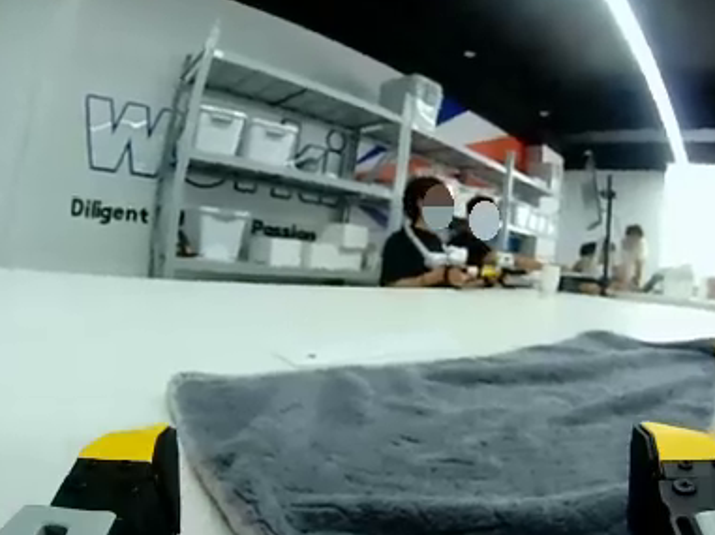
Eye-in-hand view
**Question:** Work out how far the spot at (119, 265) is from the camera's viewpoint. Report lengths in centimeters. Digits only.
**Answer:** 222.9

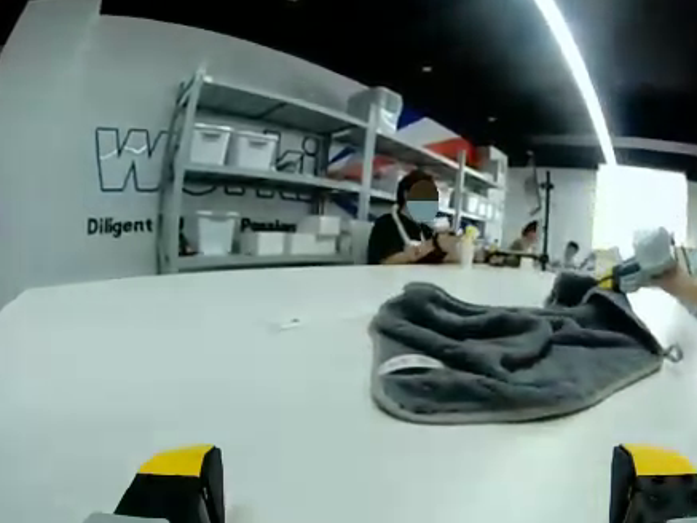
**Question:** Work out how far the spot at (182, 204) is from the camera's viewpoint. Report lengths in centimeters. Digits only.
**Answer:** 236.0

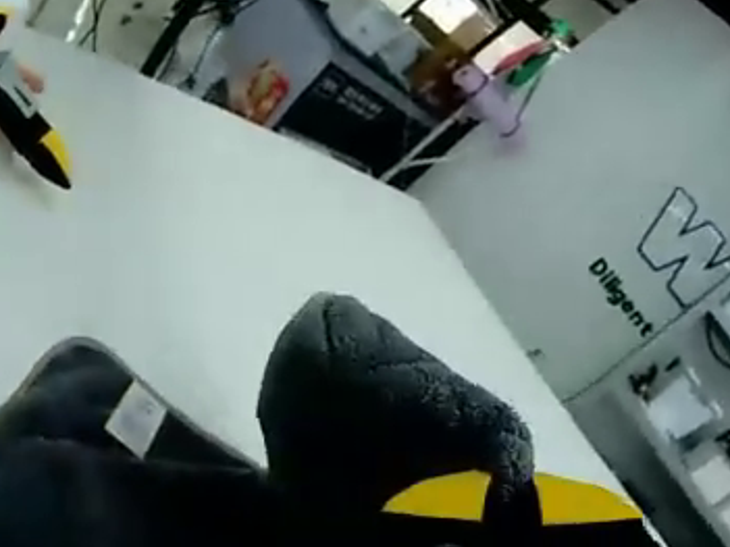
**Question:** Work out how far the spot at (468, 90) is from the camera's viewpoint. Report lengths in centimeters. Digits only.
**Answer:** 200.7

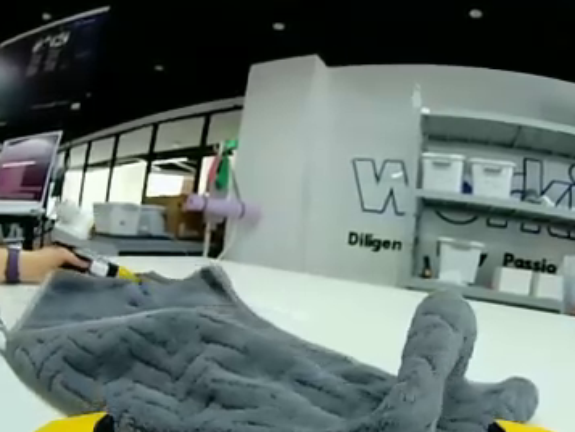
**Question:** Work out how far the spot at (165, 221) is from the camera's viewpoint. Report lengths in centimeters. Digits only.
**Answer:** 308.0

